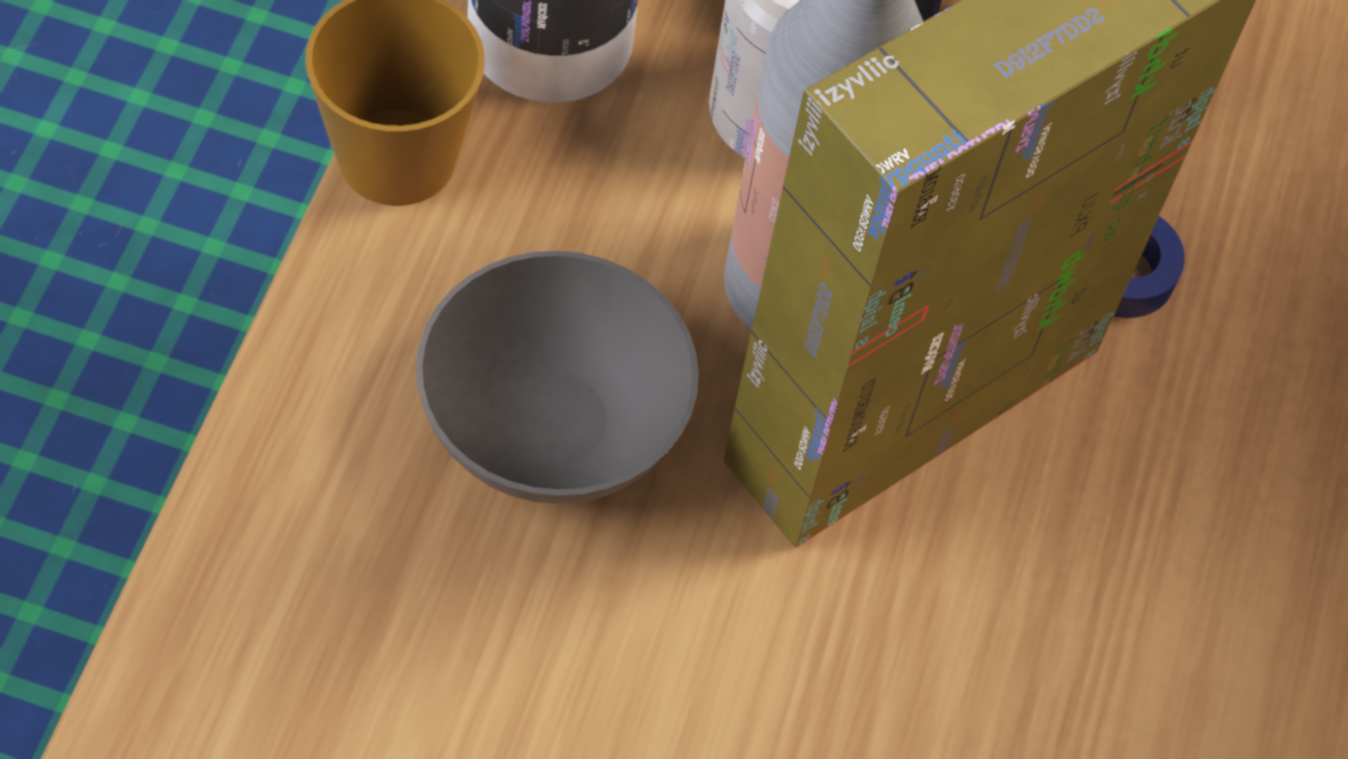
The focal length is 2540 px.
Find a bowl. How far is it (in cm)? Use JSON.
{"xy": [557, 376], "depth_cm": 124.1}
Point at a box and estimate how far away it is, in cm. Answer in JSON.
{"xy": [960, 233], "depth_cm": 102.5}
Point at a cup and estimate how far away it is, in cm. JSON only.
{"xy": [396, 87], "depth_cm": 130.0}
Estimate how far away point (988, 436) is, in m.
1.250
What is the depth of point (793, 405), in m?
1.127
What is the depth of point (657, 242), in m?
1.290
